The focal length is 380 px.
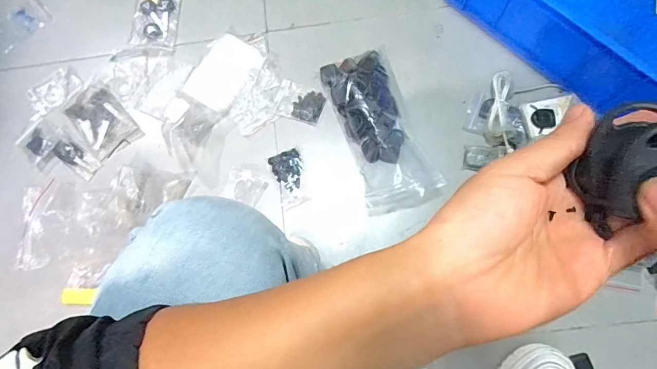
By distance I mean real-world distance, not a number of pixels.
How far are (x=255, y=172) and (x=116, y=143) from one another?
27.5 centimetres

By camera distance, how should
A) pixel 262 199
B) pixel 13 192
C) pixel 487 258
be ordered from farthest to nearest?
pixel 13 192
pixel 262 199
pixel 487 258

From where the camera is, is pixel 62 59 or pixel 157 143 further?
pixel 62 59

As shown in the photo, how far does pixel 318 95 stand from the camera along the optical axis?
2.336ft

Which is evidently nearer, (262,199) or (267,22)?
(262,199)

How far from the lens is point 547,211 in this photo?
0.182 m

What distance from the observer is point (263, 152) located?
690 millimetres

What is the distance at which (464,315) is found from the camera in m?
0.157

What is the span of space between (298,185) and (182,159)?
0.712 ft

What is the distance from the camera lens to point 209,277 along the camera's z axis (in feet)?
0.684

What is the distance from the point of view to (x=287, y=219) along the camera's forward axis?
672mm

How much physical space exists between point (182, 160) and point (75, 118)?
0.231 m

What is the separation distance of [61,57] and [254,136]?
47.1 centimetres

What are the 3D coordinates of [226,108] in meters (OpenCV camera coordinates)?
(-0.189, -0.141, 0.715)

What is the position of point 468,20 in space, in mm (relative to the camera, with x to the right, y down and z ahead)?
(259, -304, 709)

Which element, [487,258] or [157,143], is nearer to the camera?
[487,258]

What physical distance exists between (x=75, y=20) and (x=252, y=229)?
856 mm

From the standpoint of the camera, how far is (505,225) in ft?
0.511

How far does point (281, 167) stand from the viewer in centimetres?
68.4

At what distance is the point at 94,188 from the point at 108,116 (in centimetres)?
13.7

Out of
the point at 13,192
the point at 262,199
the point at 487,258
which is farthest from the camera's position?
the point at 13,192

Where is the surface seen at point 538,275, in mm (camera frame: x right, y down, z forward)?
(90, 39, 165)

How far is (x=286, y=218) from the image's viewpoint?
2.207ft
